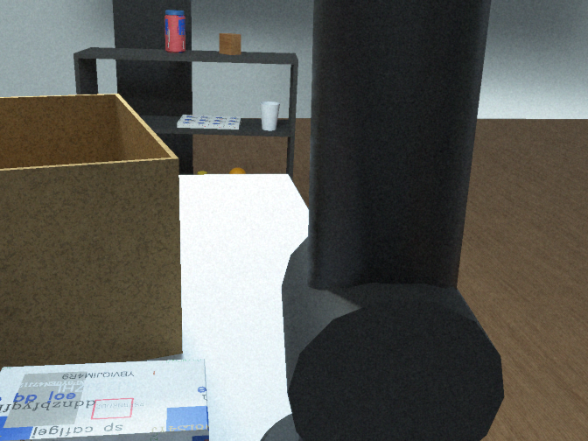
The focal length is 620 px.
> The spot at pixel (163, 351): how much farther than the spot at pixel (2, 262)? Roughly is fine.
About 78mm.
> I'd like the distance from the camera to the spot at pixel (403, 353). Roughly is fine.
Roughly 273mm.
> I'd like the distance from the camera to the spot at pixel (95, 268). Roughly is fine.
The depth is 463mm.
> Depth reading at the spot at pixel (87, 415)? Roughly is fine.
Approximately 323mm.
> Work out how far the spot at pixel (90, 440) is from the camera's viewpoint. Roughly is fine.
Maybe 309mm.
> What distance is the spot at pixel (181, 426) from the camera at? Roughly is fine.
Estimated at 319mm.
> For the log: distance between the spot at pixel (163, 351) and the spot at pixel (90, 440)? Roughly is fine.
Looks like 203mm.
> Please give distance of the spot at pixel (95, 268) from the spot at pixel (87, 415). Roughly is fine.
160mm
